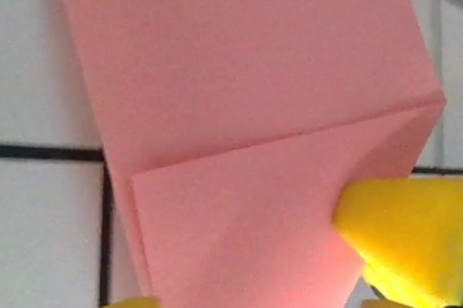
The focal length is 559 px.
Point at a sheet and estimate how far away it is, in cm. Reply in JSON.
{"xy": [225, 22], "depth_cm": 16.2}
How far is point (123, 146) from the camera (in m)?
0.149
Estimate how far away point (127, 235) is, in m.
0.151
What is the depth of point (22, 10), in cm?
13.6
